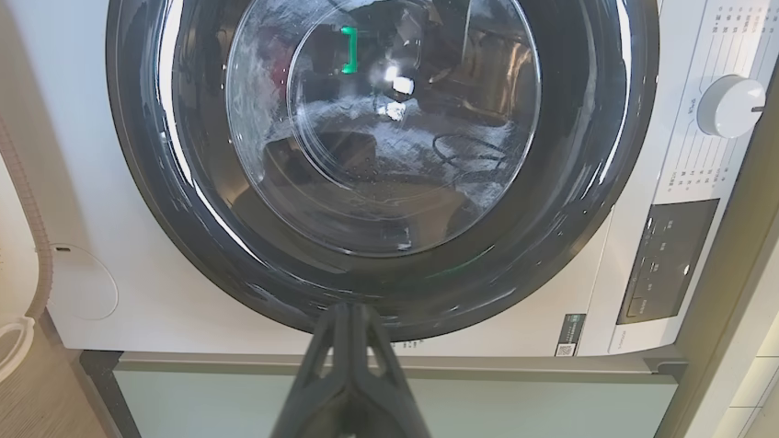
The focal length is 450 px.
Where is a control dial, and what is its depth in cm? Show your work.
Position in the image: (730, 105)
Opposite edges: (721, 137), (738, 76)
Span in pixels = √((738 - 721)² + (137 - 76)²) = 63 px
Physical span ≈ 5.5 cm
Distance = focal length · physical span / span in pixels = 450 · 5.5 / 63 = 39.3 cm
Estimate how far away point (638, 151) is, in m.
0.411
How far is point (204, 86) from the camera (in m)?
0.419
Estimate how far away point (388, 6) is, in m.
0.403
